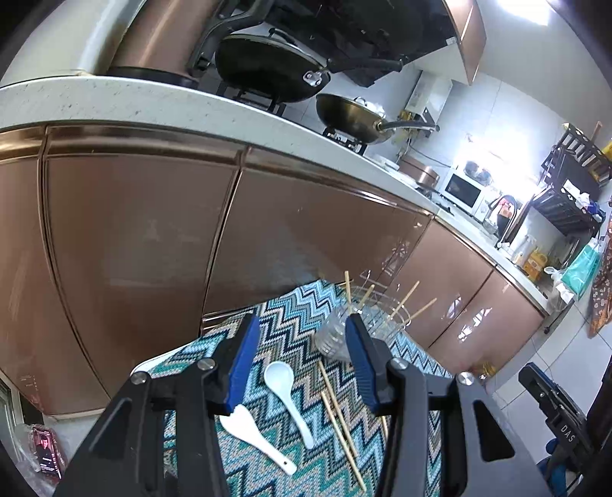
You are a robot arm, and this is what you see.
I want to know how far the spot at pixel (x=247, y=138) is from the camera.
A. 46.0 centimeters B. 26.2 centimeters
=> B
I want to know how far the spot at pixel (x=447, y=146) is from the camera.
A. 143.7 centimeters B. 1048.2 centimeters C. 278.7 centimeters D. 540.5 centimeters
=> A
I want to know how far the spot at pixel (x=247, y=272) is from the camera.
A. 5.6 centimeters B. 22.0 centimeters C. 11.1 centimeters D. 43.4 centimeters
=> D
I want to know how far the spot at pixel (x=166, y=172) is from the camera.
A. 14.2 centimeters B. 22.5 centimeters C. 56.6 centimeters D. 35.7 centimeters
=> B
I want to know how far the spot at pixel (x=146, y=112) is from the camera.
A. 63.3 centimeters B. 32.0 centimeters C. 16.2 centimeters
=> C
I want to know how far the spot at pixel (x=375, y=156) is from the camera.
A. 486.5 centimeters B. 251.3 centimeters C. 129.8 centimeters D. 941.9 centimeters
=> C
